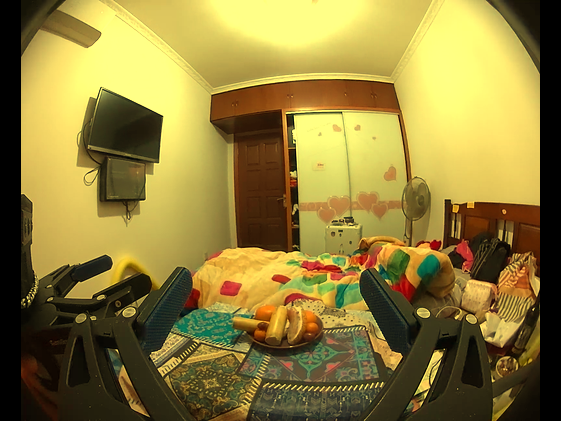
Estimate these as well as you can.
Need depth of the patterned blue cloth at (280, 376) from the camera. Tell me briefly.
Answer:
Maybe 0.29 meters.
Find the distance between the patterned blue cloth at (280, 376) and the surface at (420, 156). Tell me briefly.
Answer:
Straight line: 2.35 meters.
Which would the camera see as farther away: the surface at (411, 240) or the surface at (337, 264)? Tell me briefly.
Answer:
That's the surface at (411, 240).
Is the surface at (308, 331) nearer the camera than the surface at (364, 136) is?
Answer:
yes
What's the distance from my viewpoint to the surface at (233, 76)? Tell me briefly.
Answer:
Around 2.12 meters.
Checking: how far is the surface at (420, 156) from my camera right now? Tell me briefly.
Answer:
Maybe 1.72 meters.
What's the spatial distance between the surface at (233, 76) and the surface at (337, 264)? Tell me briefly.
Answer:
My estimate is 2.49 meters.
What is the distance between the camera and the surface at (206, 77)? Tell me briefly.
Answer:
Estimated at 2.04 meters.
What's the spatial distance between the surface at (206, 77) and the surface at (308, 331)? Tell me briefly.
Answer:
2.79 meters or so.
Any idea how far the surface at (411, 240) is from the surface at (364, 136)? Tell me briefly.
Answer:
Best guess: 1.38 meters.
